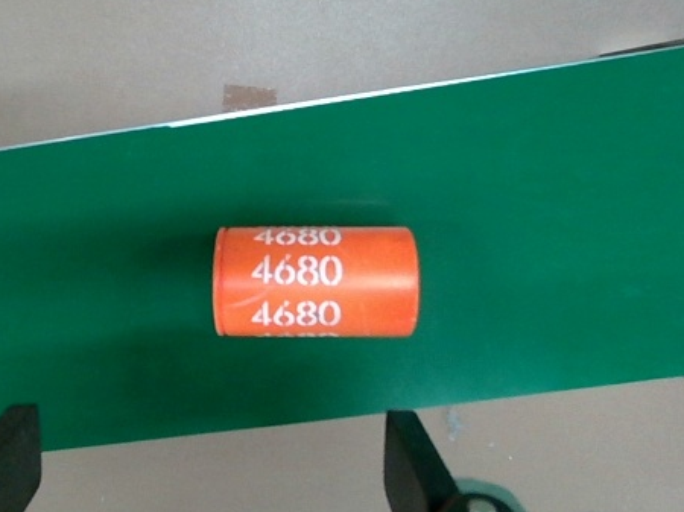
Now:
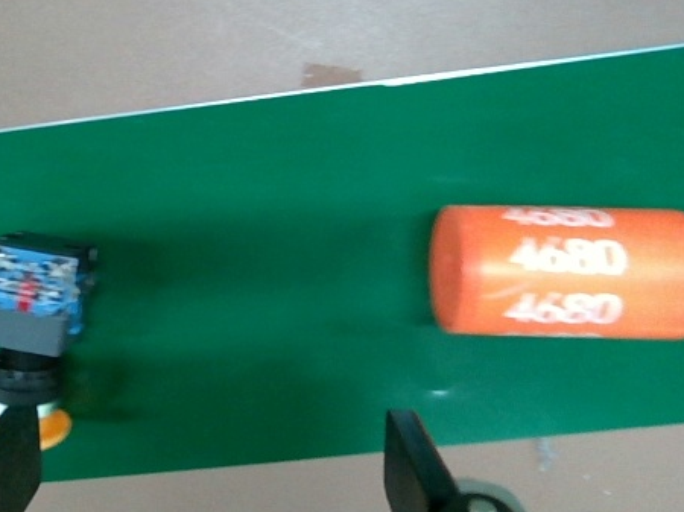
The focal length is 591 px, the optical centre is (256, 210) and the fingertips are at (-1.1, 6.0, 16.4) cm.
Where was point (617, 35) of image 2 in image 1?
[499, 53]
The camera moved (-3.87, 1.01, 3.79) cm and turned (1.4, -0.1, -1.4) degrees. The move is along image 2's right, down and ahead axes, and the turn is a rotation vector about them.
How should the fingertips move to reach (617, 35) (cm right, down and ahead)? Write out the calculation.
In image 1: (499, 53)
Lens distortion: small
Without the rotation = (499, 53) rotated by (-1.4, 0.1, 1.4) degrees = (502, 74)
Parallax in x = 502 - 617 = -115 px
Pixels from centre = 502 - 256 = 246 px
Depth = (focal length · move right - pixels from centre · move ahead) / parallax = (591 · (-3.87) - 246 · 3.79) / (-115) = (-2287.17 - 932.34) / (-115) = -3219.51 / (-115) = 28.0 cm
Right of the camera ≈ 17.4 cm
Down from the camera ≈ -8.4 cm
Offset = (right, down, depth) - fingertips = (17.4, -8.4, 28.0) - (-1.1, 6.0, 16.4) = (18.5, -14.4, 11.6) cm
Between the fingers? no
